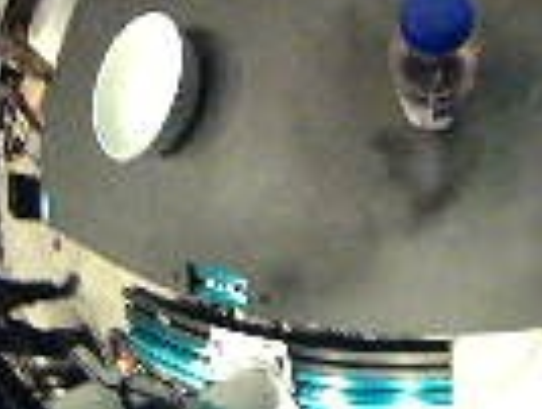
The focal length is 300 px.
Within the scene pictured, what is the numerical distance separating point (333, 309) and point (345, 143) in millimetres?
185

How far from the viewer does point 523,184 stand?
0.251 m

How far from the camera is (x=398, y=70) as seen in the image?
180 millimetres

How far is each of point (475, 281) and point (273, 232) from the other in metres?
0.231

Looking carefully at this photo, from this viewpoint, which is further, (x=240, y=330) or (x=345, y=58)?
(x=240, y=330)

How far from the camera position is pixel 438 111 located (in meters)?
0.210

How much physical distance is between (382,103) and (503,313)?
27.4cm

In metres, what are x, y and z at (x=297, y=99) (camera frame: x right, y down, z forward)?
(0.025, -0.122, 0.375)

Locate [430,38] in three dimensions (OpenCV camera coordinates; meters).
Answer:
(0.071, -0.082, 0.124)

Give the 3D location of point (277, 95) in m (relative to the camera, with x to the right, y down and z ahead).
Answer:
(0.001, -0.129, 0.389)

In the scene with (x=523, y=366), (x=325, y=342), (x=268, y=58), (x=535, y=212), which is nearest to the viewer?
(x=535, y=212)

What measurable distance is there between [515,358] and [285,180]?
110.2cm

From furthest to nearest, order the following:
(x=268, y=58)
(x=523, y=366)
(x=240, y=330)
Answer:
(x=523, y=366) → (x=240, y=330) → (x=268, y=58)

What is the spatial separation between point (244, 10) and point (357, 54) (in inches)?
7.65

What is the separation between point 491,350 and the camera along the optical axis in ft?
2.985

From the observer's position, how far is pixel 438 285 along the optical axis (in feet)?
0.990

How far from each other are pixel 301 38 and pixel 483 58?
0.235 metres

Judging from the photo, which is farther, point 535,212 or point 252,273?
point 252,273

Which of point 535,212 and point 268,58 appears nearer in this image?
point 535,212

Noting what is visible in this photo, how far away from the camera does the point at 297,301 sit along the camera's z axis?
1.240 ft

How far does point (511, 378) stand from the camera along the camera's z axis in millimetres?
884

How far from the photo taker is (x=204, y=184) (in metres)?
0.436

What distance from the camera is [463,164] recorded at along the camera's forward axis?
11.12 inches
